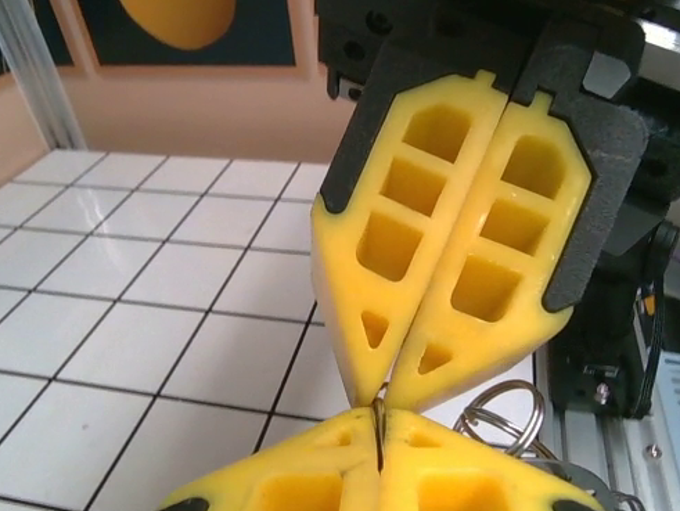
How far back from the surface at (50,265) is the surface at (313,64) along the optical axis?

Around 120 mm

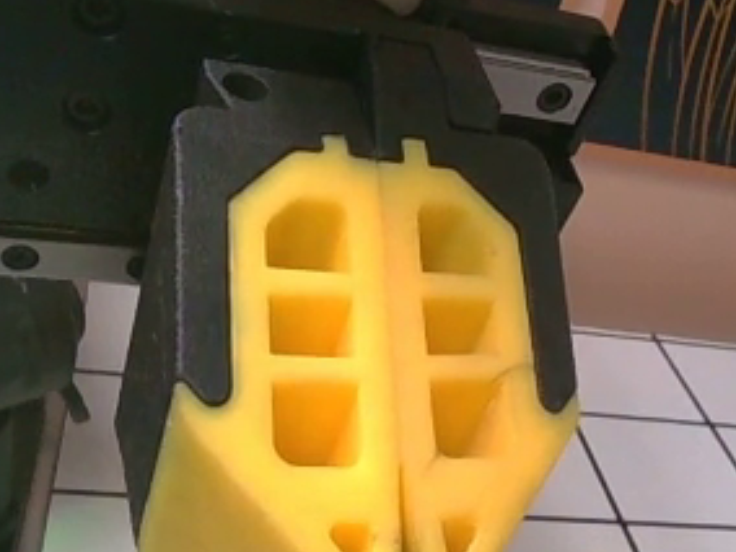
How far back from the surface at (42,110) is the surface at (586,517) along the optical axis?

Around 403 mm

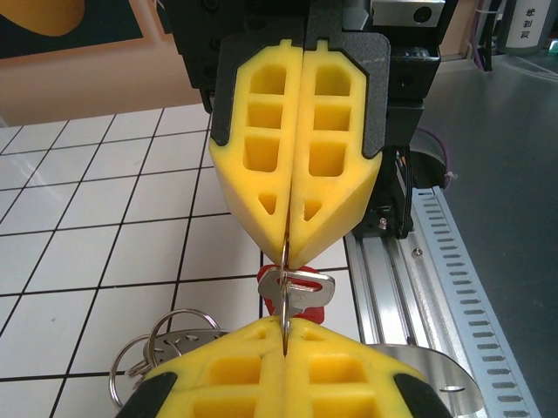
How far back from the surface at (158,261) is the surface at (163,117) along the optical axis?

Around 220 mm

